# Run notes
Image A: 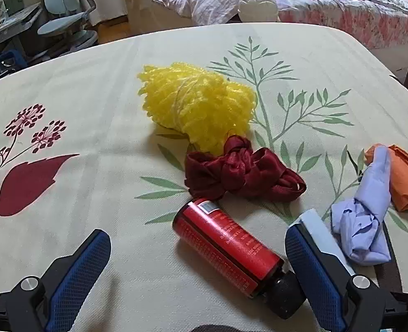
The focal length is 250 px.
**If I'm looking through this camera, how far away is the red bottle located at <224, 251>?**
10.6 cm.

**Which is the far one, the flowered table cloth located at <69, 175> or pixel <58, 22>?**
Pixel <58, 22>.

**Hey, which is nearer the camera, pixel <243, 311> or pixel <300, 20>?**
Pixel <243, 311>.

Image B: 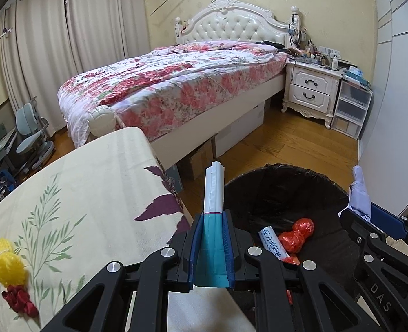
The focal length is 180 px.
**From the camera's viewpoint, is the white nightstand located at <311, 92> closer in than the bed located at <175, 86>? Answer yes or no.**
No.

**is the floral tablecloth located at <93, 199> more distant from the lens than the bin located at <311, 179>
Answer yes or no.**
No.

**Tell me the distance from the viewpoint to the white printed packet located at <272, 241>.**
27.3 cm.

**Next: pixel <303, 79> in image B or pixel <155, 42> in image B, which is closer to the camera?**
Pixel <303, 79> in image B.

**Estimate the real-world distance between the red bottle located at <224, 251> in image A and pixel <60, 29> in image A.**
228.8 cm.

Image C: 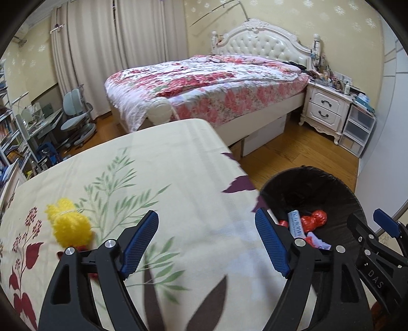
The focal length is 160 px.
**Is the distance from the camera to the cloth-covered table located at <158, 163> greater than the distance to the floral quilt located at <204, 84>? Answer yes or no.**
No.

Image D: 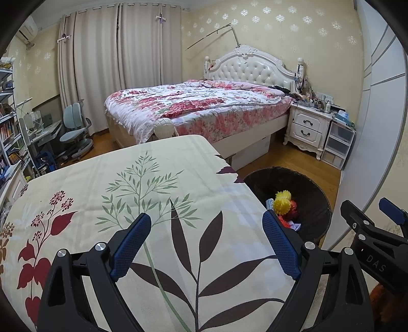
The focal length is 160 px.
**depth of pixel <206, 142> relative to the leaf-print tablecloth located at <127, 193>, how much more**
18.7 cm.

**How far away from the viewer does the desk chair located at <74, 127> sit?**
174.3 cm.

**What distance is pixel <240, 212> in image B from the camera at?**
30.6 cm.

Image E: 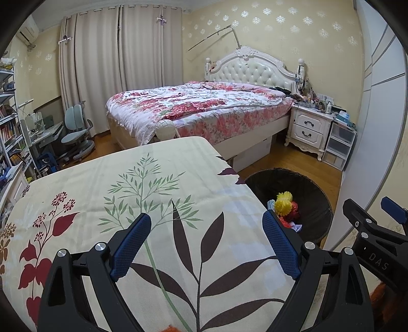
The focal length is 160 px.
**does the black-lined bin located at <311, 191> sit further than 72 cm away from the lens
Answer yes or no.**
No.

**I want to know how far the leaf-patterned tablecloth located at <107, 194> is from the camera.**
28.8 cm.

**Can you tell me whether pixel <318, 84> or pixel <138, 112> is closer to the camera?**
Pixel <138, 112>.

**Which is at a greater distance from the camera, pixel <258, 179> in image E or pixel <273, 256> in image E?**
Pixel <258, 179> in image E.

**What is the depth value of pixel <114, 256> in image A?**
12.8 cm.

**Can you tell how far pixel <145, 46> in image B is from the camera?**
252.9 cm.

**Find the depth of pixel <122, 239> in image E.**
7.6 cm.

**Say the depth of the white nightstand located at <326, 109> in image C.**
117.9 cm.

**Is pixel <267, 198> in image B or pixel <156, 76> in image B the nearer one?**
Pixel <267, 198> in image B.

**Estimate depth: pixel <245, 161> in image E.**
141.2 cm.

